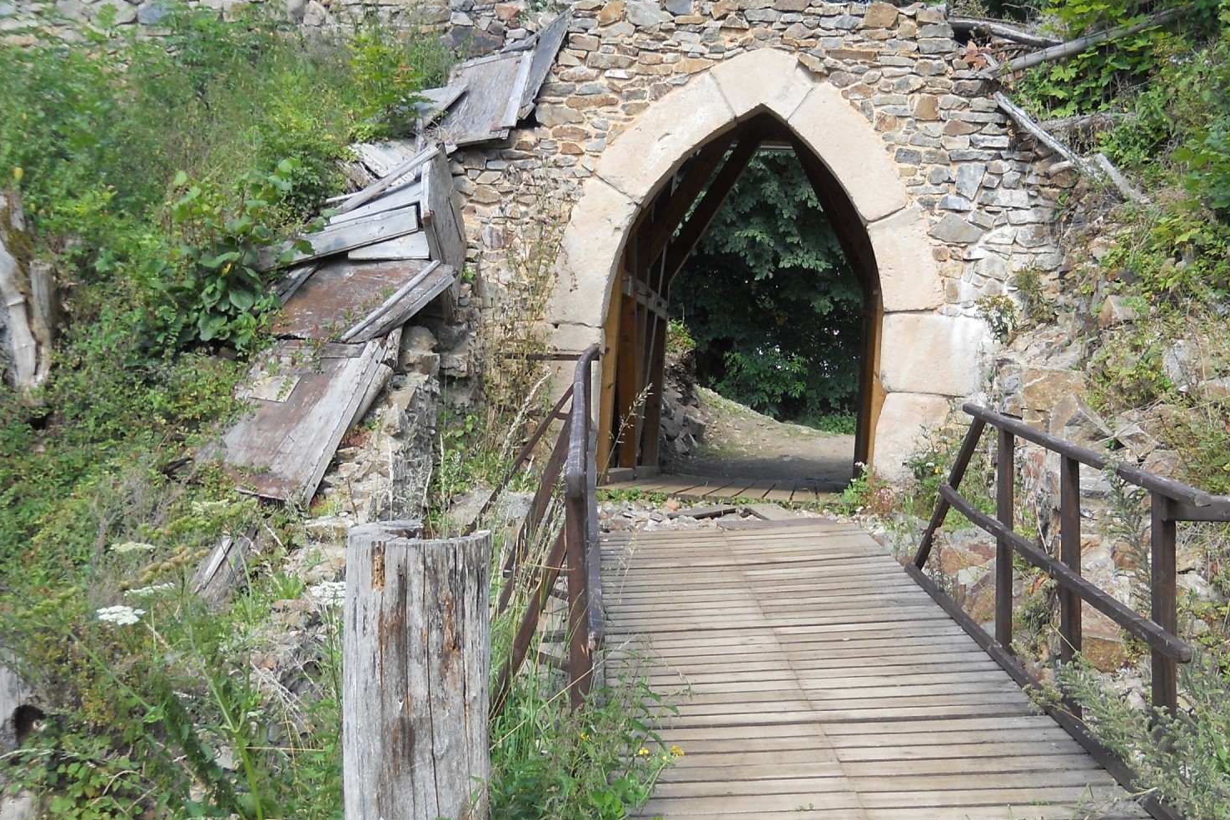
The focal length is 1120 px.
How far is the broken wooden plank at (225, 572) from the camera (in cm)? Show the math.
Edge pixels: (249, 534), (201, 598)
True size ≈ 30.7 cm
Size in the image = √((249 - 201)² + (598 - 534)²) = 80 px
Depth = focal length · true size / size in the image = 1120 · 30.7 / 80 = 429.8 cm
